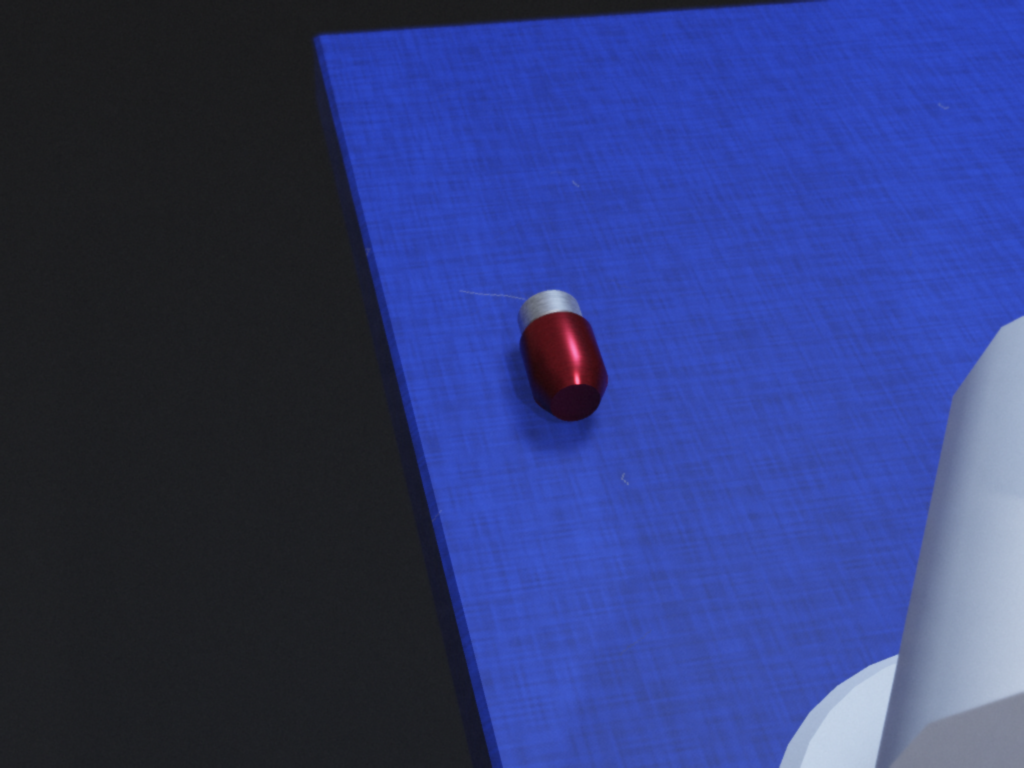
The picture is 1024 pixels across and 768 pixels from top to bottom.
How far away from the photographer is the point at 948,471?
278 millimetres

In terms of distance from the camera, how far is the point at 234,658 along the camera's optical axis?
1384mm

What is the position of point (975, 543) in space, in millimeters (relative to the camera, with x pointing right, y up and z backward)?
(71, -25, -245)

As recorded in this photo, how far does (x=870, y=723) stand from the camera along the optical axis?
32.6 centimetres

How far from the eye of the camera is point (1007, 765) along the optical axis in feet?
0.730

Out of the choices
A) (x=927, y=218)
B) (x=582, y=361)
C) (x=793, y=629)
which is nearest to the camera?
(x=793, y=629)

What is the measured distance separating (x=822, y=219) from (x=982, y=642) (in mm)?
303

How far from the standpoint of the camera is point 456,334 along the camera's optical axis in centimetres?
46.3

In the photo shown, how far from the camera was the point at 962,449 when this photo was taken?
0.902 ft

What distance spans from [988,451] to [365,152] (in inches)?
12.19

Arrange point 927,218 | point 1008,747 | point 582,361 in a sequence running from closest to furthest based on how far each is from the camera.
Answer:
point 1008,747, point 582,361, point 927,218

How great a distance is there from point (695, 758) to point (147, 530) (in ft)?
3.918

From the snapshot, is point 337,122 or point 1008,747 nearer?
point 1008,747

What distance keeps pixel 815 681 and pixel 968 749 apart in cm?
15.5

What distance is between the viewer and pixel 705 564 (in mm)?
402

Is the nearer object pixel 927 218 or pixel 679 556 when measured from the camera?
pixel 679 556

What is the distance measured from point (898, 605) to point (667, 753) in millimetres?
76

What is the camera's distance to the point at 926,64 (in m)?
0.589

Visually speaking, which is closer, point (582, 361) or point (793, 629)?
point (793, 629)

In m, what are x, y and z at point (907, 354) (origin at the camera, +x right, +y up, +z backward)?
(0.116, 0.009, -0.466)

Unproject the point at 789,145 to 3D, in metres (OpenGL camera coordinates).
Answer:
(0.095, 0.082, -0.545)

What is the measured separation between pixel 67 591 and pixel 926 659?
1.287 m

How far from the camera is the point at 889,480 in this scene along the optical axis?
0.427m
